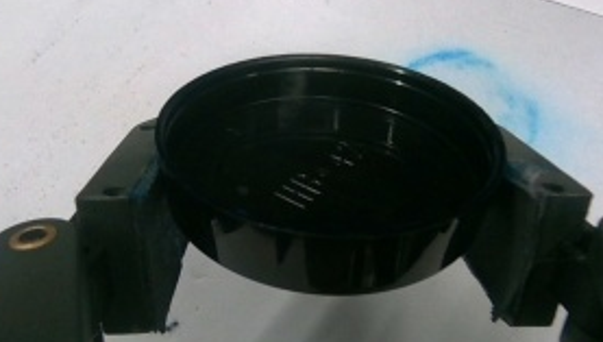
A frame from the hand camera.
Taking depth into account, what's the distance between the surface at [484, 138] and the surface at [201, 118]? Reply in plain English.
It comes to 2.1 in.
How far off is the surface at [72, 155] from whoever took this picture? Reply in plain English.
I'd say 6.6 in.
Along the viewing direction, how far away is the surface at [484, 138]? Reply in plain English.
3.4 in, roughly.
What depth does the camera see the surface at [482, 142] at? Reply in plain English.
3.4 in.
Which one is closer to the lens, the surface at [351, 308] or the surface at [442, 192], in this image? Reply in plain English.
The surface at [442, 192], it seems.
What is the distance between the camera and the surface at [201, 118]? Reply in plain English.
About 3.6 in.
